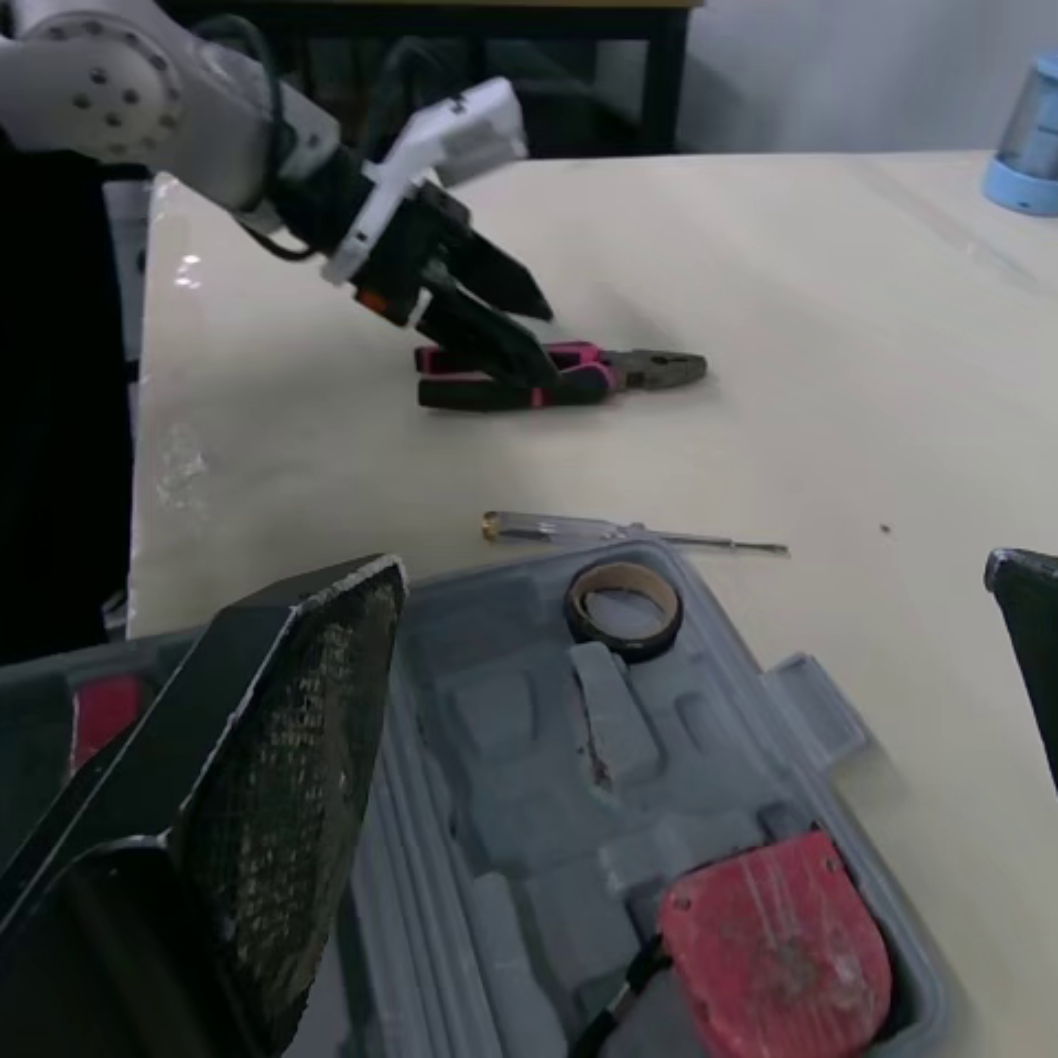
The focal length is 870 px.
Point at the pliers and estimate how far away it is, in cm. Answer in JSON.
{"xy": [598, 373], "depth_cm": 43.5}
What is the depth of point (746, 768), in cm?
27.9
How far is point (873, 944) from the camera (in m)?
0.234
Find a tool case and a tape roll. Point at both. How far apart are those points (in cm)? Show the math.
Tool case: at (519, 858), depth ≈ 25.2 cm
Tape roll: at (638, 578), depth ≈ 33.3 cm
Gap across the image ≈ 8.5 cm
Depth gap = 33.3 - 25.2 = 8.1 cm
Straight-line distance = sqrt(gap across the image^2 + depth gap^2) = sqrt(8.5^2 + 8.1^2) = 11.7 cm
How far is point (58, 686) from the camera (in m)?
0.279
